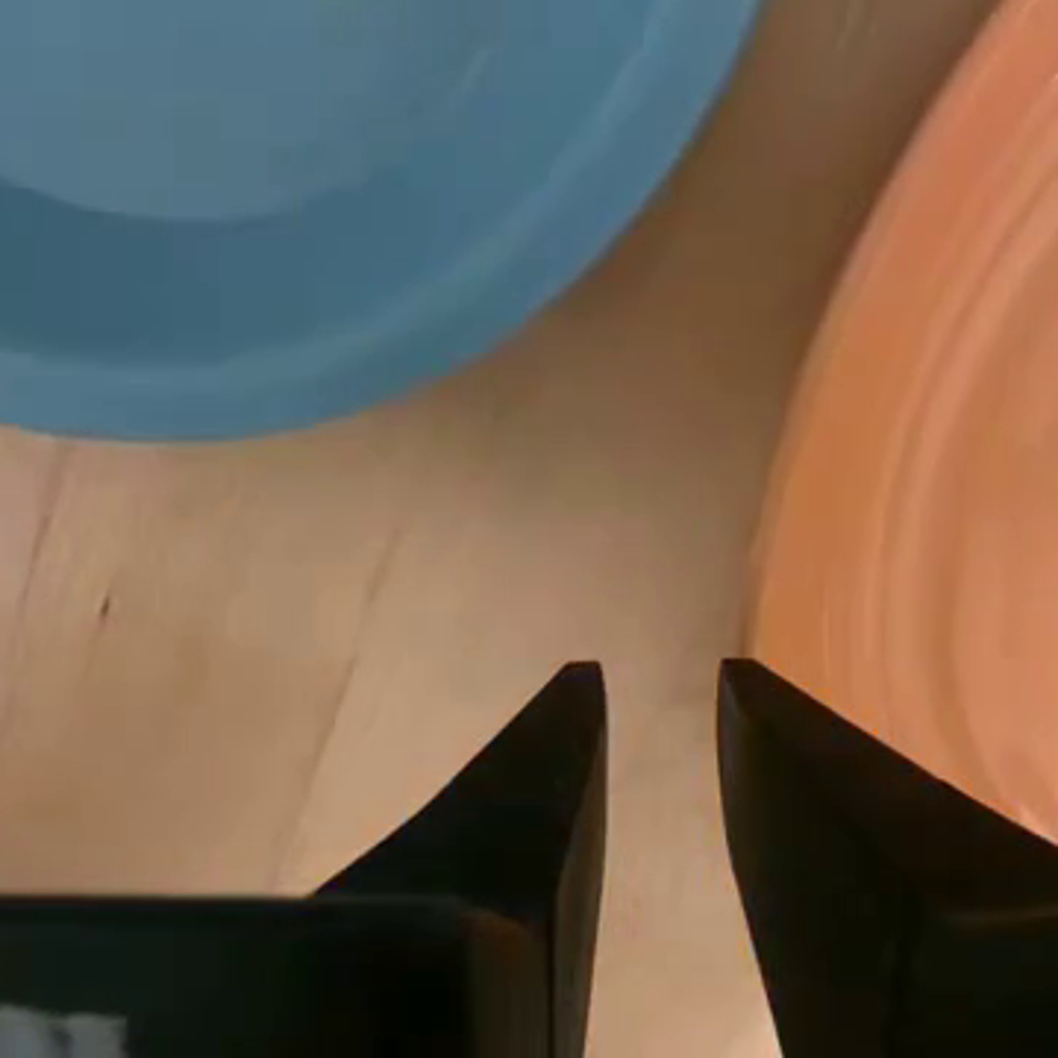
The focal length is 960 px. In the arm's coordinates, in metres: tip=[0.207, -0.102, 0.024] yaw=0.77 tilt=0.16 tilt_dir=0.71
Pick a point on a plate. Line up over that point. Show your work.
Plate: pixel (174, 218)
Spot straight below the gripper: (588, 582)
Gap right in the picture ≈ -0.051 m
Gap up in the picture ≈ 0.052 m
Picture right, in the arm's axes = (cos(yaw), sin(yaw)) = (cos(0.77), sin(0.77)) = (0.718, 0.696)
Picture up, in the arm's axes = (-sin(yaw), cos(yaw)) = (-0.696, 0.718)
Move = gap right × picture right + gap up × picture up = -0.051 × (0.718, 0.696) + 0.052 × (-0.696, 0.718) = (-0.073, 0.002) m
New position = tip + move = (0.207, -0.102) + (-0.073, 0.002) = (0.134, -0.100) m
Length of the move = √((-0.073)² + 0.002²) = 0.073 m
Lined up before the move (within 0.02 m)? 0.073 ≥ 0.02, so no
